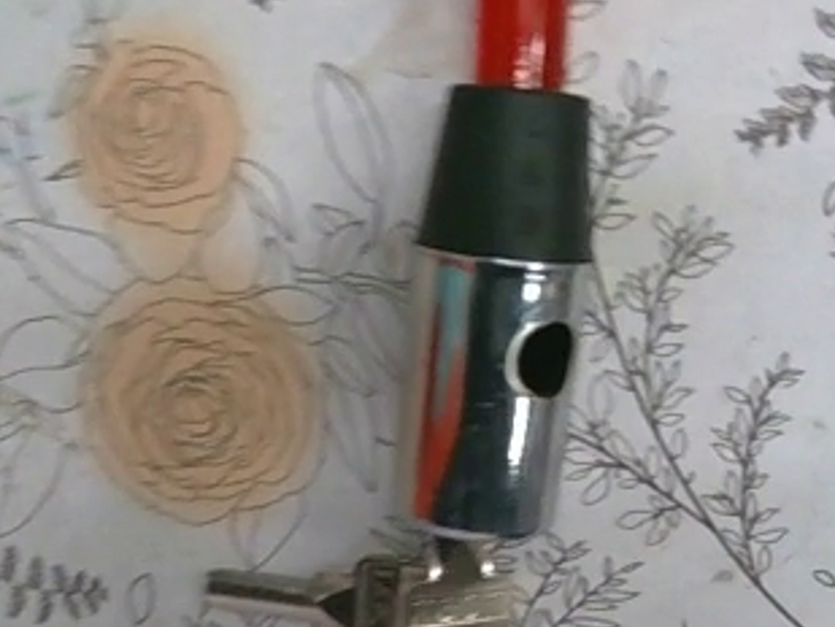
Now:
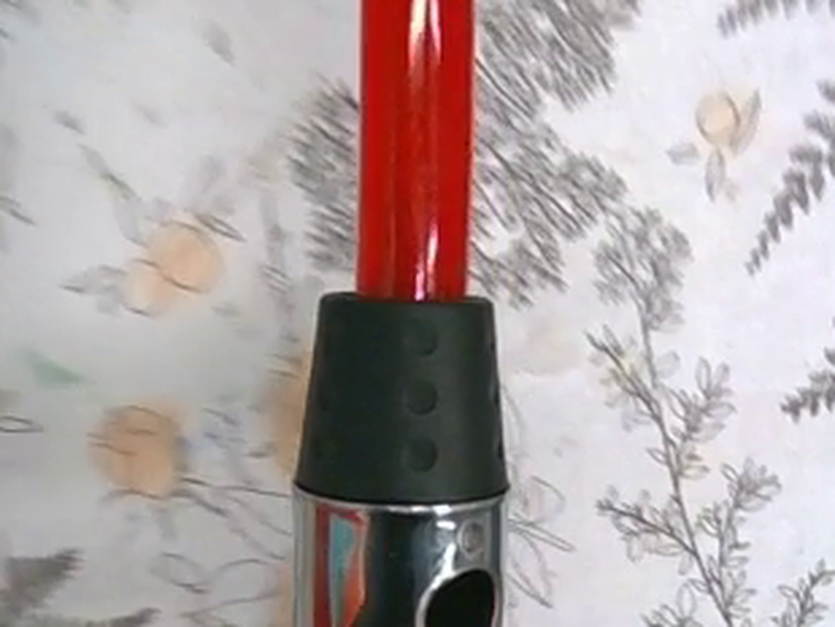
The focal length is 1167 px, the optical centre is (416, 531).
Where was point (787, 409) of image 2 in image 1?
[746, 137]
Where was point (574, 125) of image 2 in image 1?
out of view
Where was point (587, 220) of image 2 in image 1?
out of view
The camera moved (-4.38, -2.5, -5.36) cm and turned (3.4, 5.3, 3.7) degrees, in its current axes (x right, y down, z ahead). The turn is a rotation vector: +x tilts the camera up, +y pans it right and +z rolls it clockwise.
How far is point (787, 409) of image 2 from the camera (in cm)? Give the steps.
Match in image 1: (746, 137)
Lens distortion: small
With the camera's turn undone = (746, 137) rotated by (-3.4, -5.3, -3.7) degrees = (605, 204)
Disparity in y = 204 − 409 = -205 px
Pixels from centre = 204 − 531 = -327 px
Depth = (focal length × move down − pixels from centre × move ahead) / disparity = (1167 × (-2.5) − (-327) × (-5.36)) / (-205) = (-2917.5 − 1752.72) / (-205) = -4670.22 / (-205) = 22.8 cm
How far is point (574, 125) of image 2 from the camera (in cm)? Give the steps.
Match in image 1: out of view, so can't triangulate
Depth ≈ 21.3 cm
